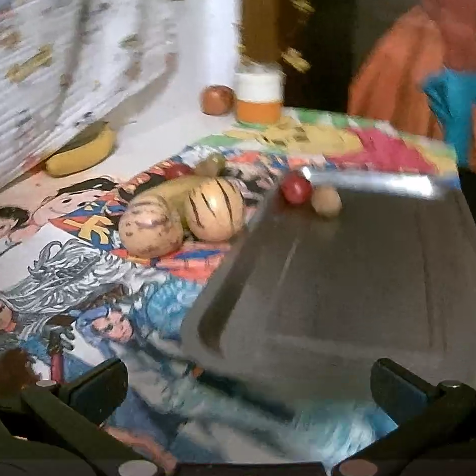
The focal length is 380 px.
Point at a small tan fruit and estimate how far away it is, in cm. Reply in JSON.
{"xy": [326, 200], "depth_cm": 34.5}
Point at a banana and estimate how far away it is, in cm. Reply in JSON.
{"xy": [82, 153], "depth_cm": 45.8}
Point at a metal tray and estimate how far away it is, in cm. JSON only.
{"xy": [371, 287], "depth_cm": 26.4}
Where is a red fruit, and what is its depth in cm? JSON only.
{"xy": [295, 188], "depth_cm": 36.5}
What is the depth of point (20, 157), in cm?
38.6
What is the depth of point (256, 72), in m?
0.563
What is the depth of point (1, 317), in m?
0.237
